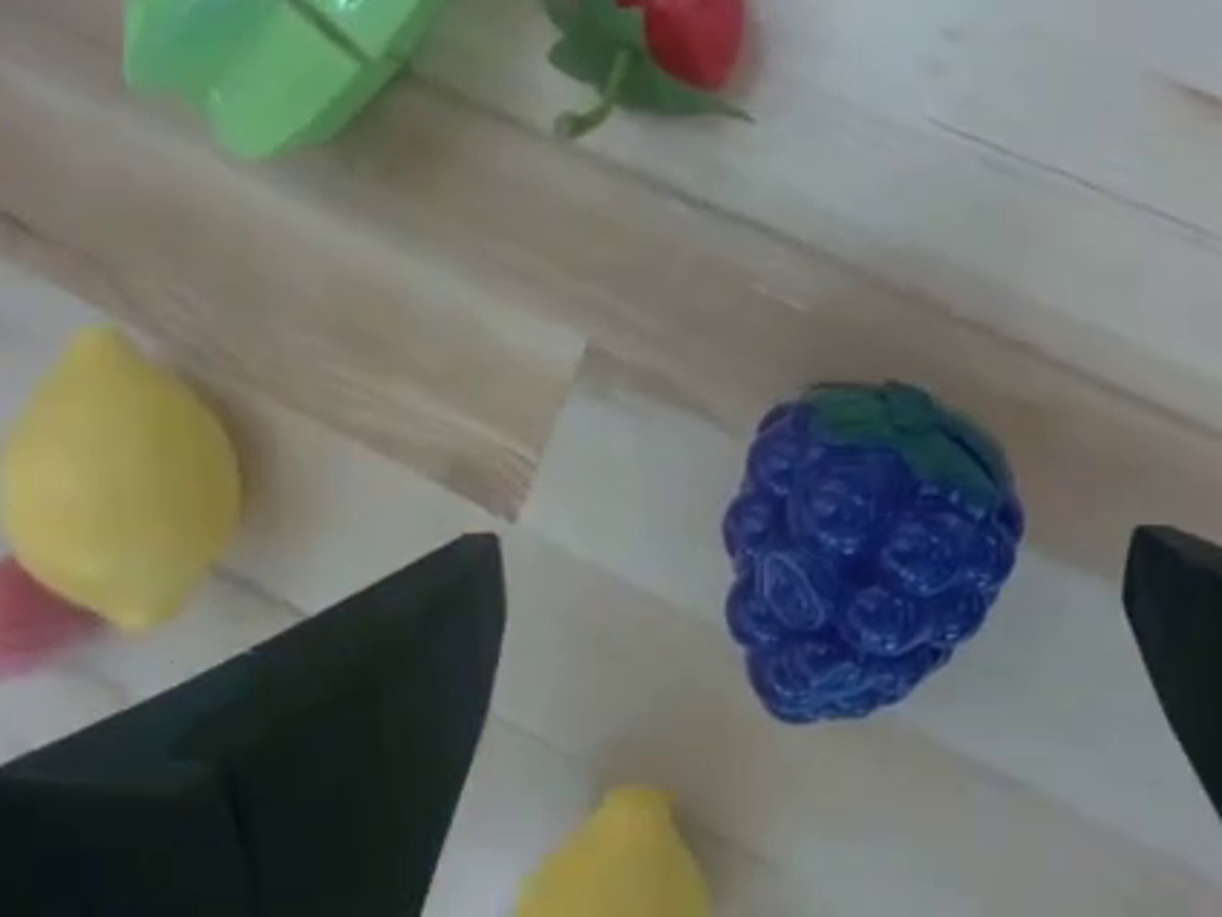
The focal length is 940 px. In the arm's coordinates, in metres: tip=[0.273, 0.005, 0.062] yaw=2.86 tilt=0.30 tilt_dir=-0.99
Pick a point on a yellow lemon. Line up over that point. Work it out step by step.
Yellow lemon: at (113, 459)
Where the gripper would land: (852, 491)
Offset right in the picture ≈ -0.143 m
Offset up in the picture ≈ -0.005 m (measured in the arm's xy plane; from this camera angle, the point appears above the landing spot)
Picture right, in the arm's axes = (cos(yaw), sin(yaw)) = (cos(2.86), sin(2.86)) = (-0.961, 0.278)
Picture up, in the arm's axes = (-sin(yaw), cos(yaw)) = (-0.278, -0.961)
Move = offset right × picture right + offset up × picture up = -0.143 × (-0.961, 0.278) + (-0.005) × (-0.278, -0.961) = (0.139, -0.035) m
New position = tip + move = (0.273, 0.005) + (0.139, -0.035) = (0.412, -0.030) m
Length of the move = √(0.139² + (-0.035)²) = 0.143 m
Lined up before the move (within 0.02 m)? 0.143 ≥ 0.02, so no
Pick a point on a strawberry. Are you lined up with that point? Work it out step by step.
Strawberry: at (647, 12)
Where the gripper would land: (852, 491)
Offset right in the picture ≈ -0.037 m
Offset up in the picture ≈ 0.073 m
Picture right, in the arm's axes = (cos(yaw), sin(yaw)) = (cos(2.86), sin(2.86)) = (-0.961, 0.278)
Picture up, in the arm's axes = (-sin(yaw), cos(yaw)) = (-0.278, -0.961)
Move = offset right × picture right + offset up × picture up = -0.037 × (-0.961, 0.278) + 0.073 × (-0.278, -0.961) = (0.015, -0.080) m
New position = tip + move = (0.273, 0.005) + (0.015, -0.080) = (0.288, -0.075) m
Length of the move = √(0.015² + (-0.080)²) = 0.081 m
Lined up (within 0.02 m)? 0.081 ≥ 0.02, so no
